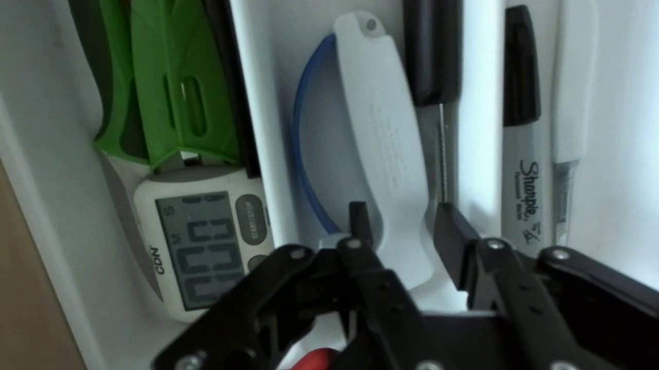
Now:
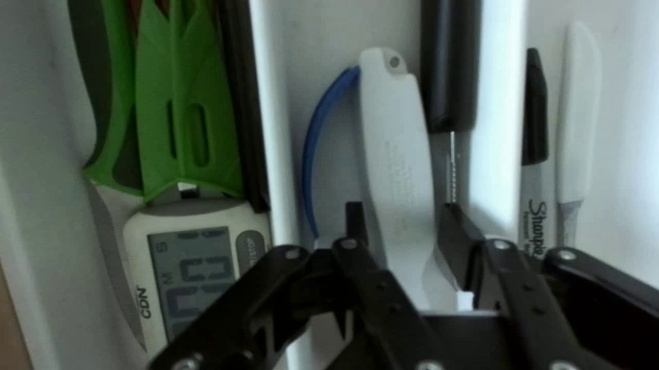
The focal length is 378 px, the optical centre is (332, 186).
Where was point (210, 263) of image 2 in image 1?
[214, 225]
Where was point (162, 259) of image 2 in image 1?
[171, 221]
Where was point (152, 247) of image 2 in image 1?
[160, 211]
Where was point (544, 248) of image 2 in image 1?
[537, 211]
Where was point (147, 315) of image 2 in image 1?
[161, 272]
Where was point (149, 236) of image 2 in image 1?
[157, 201]
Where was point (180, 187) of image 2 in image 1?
[183, 155]
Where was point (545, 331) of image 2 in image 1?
on the gripper
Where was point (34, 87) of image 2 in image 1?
[42, 67]
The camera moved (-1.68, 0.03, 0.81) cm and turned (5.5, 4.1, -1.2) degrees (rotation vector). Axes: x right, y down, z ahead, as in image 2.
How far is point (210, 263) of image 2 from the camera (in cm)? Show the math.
Same point in image 1: (214, 225)
Lens distortion: small
Without the rotation = (214, 225) rotated by (-5.5, -4.1, 1.2) degrees = (180, 261)
Parallax in x = 180 - 210 = -30 px
Pixels from centre = 180 - 332 = -152 px
Depth = (focal length * move right - pixels from centre * move ahead) / parallax = (378 * (-1.68) - (-152) * 0.81) / (-30) = (-635.04 - (-123.12)) / (-30) = -511.92 / (-30) = 17.1 cm
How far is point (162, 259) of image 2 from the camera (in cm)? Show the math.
Same point in image 1: (171, 221)
Lens distortion: small
Without the rotation = (171, 221) rotated by (-5.5, -4.1, 1.2) degrees = (134, 256)
Parallax in x = 134 - 162 = -28 px
Pixels from centre = 134 - 332 = -198 px
Depth = (focal length * move right - pixels from centre * move ahead) / parallax = (378 * (-1.68) - (-198) * 0.81) / (-28) = (-635.04 - (-160.38)) / (-28) = -474.66 / (-28) = 17.0 cm
